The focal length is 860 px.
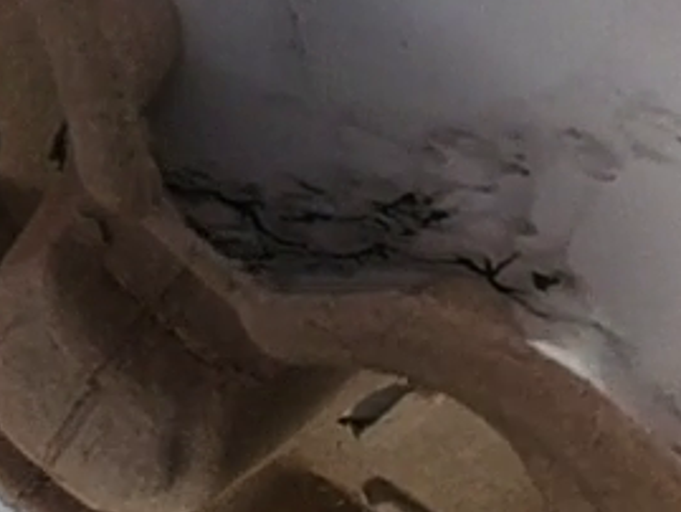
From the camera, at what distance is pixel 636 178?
107 millimetres

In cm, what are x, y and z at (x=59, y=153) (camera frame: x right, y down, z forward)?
(-4.9, -1.6, 14.1)

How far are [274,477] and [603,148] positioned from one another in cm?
8.3

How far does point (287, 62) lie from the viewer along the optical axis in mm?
118

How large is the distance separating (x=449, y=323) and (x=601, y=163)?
42 mm

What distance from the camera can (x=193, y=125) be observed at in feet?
0.425

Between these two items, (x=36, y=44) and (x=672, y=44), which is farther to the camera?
(x=36, y=44)

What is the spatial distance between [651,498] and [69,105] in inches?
2.67

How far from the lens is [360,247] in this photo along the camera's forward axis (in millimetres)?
128

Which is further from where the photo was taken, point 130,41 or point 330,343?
point 130,41

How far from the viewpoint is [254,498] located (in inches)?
5.74

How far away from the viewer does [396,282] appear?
0.423 feet

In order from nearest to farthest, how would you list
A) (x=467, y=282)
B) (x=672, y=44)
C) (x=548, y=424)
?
(x=548, y=424), (x=672, y=44), (x=467, y=282)

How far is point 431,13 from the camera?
0.107 metres

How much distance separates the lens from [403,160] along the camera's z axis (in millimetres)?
119

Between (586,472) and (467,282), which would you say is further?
(467,282)

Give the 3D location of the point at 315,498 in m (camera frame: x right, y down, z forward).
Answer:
(-0.005, 0.044, 0.152)

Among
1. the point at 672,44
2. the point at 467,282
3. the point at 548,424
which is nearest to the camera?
the point at 548,424

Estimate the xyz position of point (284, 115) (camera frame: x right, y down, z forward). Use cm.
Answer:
(-0.8, -2.0, 12.3)

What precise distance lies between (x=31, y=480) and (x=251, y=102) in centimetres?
6.7

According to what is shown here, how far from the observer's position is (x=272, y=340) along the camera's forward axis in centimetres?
8.7
